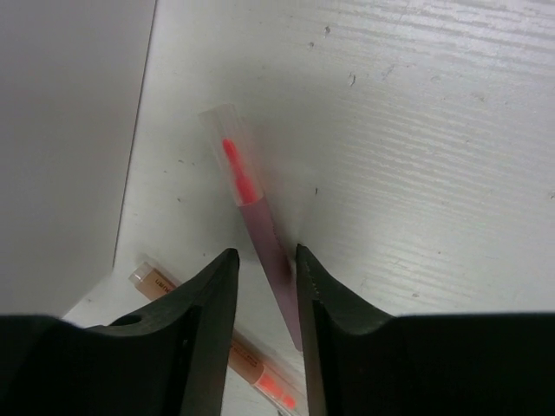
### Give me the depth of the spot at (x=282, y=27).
11.9 centimetres

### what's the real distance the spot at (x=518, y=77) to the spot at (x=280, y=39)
8.1 centimetres

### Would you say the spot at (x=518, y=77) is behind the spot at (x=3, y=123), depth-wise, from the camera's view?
Yes

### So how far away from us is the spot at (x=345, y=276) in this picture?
15.0 centimetres

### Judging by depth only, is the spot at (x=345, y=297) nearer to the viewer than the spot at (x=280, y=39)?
Yes

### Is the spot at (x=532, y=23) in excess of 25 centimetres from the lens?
No

